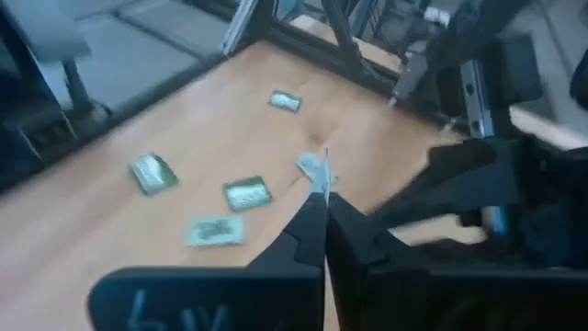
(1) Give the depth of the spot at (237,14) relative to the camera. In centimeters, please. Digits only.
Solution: 54.5
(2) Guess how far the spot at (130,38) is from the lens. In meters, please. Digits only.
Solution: 0.514
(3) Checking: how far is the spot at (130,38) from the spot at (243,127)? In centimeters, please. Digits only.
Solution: 28.0
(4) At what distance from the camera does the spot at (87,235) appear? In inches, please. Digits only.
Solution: 11.3
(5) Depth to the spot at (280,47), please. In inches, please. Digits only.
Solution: 24.0
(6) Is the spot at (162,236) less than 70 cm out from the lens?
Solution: Yes
